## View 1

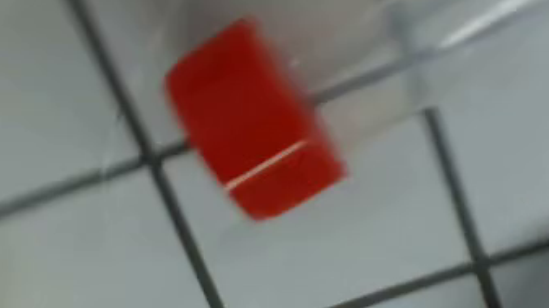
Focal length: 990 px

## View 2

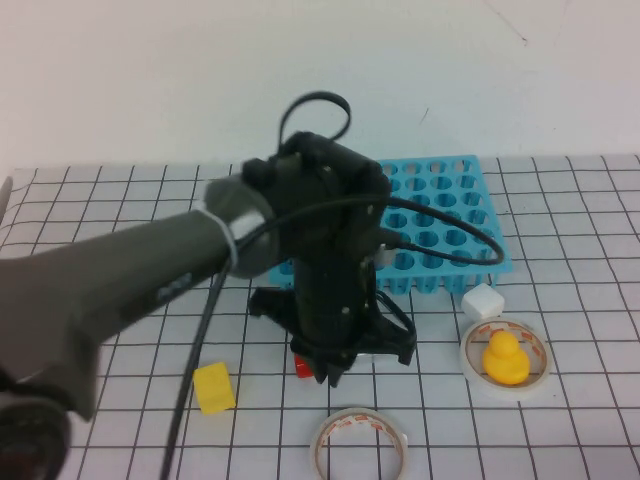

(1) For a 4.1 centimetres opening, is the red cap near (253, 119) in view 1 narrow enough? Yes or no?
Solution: yes
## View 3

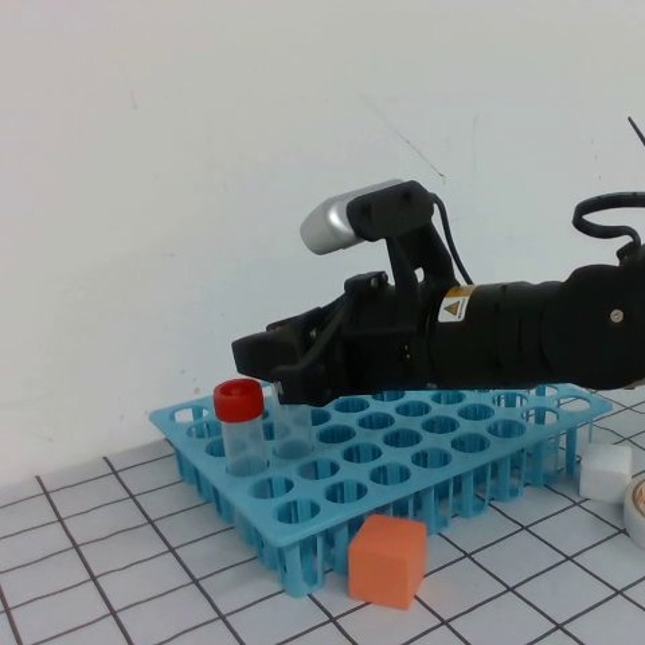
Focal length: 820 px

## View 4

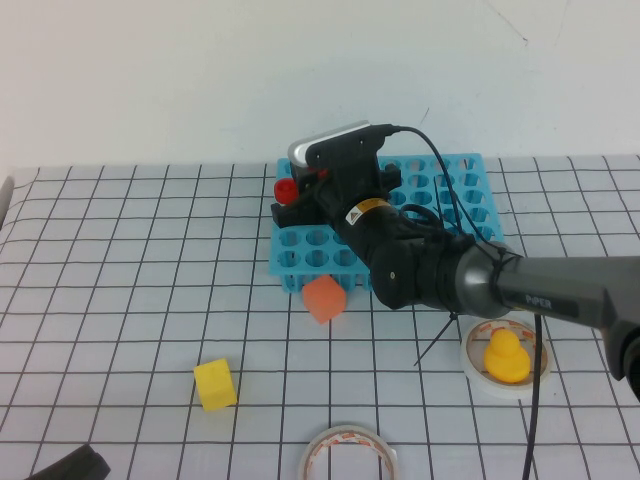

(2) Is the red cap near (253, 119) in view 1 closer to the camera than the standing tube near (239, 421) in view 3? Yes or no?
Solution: yes
